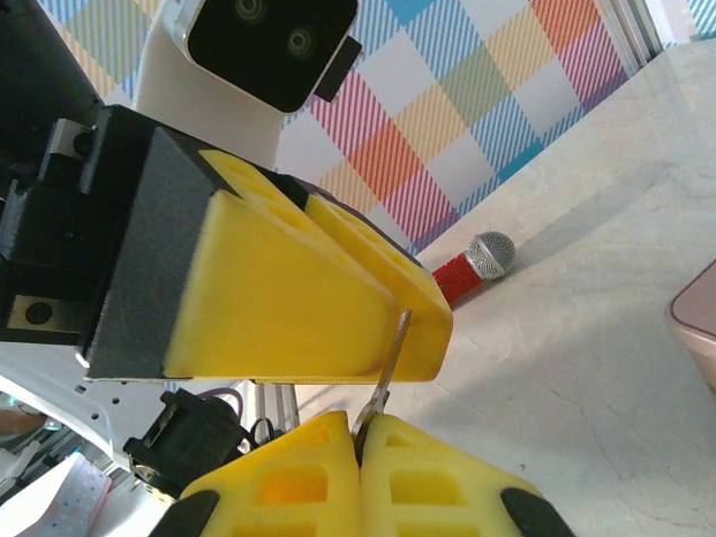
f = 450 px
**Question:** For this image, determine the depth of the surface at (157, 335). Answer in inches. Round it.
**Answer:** 3 in.

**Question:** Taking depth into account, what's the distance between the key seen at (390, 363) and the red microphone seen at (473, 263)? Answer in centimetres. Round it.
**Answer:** 41 cm.

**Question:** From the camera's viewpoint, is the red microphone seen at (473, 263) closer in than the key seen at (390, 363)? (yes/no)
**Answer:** No.

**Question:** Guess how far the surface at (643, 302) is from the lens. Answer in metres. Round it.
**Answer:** 0.35 m.

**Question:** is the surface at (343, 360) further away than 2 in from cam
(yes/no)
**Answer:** Yes.

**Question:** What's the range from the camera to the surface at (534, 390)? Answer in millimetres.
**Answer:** 353 mm.

